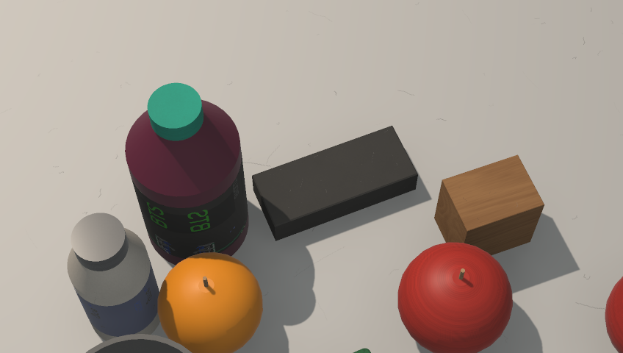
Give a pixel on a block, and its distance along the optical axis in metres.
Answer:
(489, 207), 0.681 metres

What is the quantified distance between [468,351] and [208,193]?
18.0 cm

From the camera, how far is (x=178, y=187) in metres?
0.631

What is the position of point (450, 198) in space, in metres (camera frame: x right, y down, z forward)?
(0.086, 0.014, 0.686)

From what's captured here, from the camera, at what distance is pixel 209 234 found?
0.680m

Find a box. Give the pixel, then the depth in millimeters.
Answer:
(334,182), 725 millimeters

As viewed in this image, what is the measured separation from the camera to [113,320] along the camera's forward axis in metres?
0.657

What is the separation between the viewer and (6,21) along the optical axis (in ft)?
2.682

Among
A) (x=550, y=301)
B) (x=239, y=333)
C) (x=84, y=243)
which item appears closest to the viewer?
(x=84, y=243)

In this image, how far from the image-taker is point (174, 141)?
2.030ft

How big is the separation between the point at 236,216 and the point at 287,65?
0.154 meters

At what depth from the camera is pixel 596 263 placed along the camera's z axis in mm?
721

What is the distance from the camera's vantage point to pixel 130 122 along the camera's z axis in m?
0.774

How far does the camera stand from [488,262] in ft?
2.155

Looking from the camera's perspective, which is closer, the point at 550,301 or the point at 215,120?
the point at 215,120

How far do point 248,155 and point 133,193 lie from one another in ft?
0.271

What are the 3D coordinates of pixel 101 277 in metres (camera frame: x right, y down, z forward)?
(-0.118, 0.057, 0.621)

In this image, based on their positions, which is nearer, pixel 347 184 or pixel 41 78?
pixel 347 184

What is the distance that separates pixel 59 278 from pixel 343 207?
0.624 feet
